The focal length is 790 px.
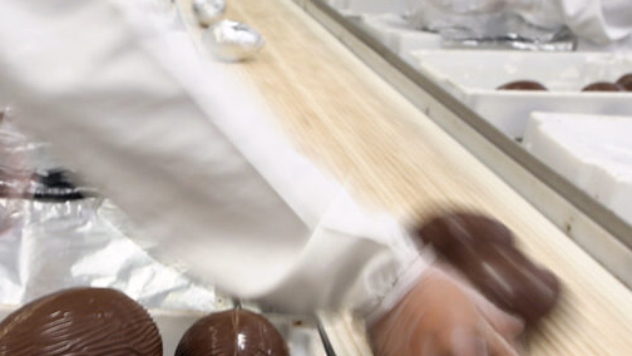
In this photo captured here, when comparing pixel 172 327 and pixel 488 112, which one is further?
pixel 488 112

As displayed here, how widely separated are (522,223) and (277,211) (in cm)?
51

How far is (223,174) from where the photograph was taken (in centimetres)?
69

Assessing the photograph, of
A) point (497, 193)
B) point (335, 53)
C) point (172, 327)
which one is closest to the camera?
point (172, 327)

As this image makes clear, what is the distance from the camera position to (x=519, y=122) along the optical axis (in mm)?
1750

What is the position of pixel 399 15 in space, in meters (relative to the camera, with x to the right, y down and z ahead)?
(0.25, -0.52, 2.66)

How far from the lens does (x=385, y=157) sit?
1.26m

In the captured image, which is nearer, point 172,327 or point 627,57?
point 172,327

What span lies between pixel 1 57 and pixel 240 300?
33 cm

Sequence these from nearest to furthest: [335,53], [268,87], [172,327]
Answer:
[172,327] → [268,87] → [335,53]

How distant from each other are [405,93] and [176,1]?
986 mm

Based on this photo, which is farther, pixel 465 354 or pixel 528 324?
pixel 528 324

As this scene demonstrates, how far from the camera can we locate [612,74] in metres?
2.24

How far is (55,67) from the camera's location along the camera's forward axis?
65cm

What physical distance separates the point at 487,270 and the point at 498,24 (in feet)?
6.36

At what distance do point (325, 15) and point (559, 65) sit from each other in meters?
0.68

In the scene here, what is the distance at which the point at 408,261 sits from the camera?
683 millimetres

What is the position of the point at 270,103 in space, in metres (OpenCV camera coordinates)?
(-0.09, -0.14, 1.47)

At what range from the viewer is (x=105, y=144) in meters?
0.68

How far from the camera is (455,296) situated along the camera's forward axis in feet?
2.15

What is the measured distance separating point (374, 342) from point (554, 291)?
9.7 inches

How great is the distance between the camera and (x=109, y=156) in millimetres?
689

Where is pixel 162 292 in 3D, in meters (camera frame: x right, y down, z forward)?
(-0.20, 0.15, 1.01)
